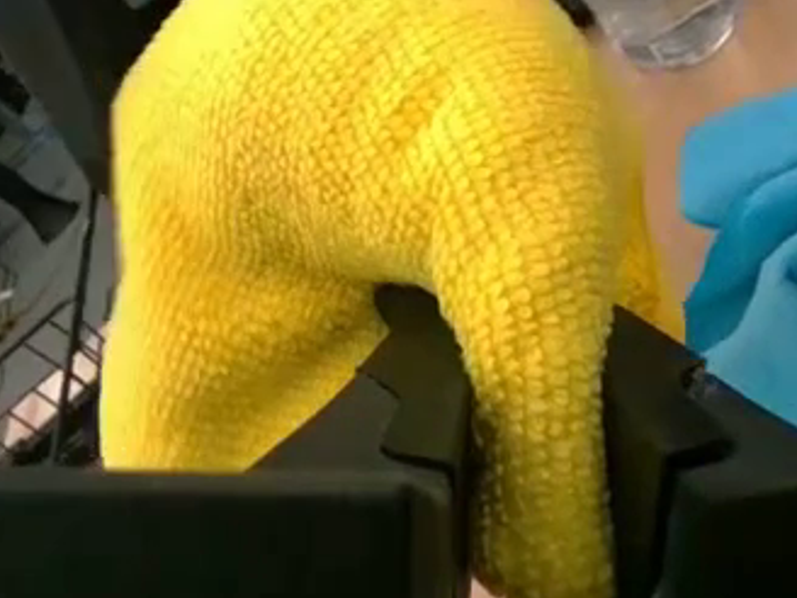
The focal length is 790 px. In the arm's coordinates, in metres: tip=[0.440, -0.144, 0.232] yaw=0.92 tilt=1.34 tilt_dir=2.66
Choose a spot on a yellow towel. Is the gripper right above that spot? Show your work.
Yellow towel: at (535, 375)
Going straight down, the gripper lands at: (512, 320)
Gap right in the image ≈ 0.011 m
Gap up in the image ≈ -0.027 m
Image right, in the arm's axes = (cos(yaw), sin(yaw)) = (cos(0.92), sin(0.92)) = (0.606, 0.796)
Image up, in the arm's axes = (-sin(yaw), cos(yaw)) = (-0.796, 0.606)
Move = gap right × image right + gap up × image up = 0.011 × (0.606, 0.796) + (-0.027) × (-0.796, 0.606) = (0.028, -0.008) m
Target = tip + move = (0.440, -0.144) + (0.028, -0.008) = (0.468, -0.152) m
Length of the move = √(0.028² + (-0.008)²) = 0.029 m
Lined up (within 0.02 m)? 0.029 ≥ 0.02, so no
